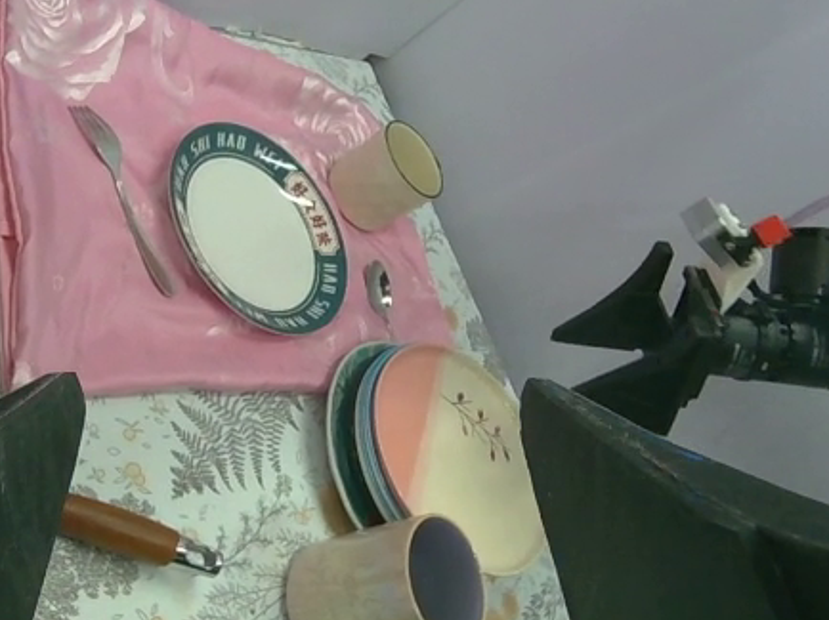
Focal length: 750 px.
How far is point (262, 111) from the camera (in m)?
0.732
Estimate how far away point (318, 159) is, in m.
0.767
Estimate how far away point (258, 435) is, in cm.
57.8
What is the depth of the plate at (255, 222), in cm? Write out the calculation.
Actual size ≈ 19.8 cm
Edges: (196, 128), (318, 326)
Size in pixels = √((318 - 196)² + (326 - 128)²) = 233 px
Depth = focal length · actual size / size in pixels = 750 · 19.8 / 233 = 63.7 cm
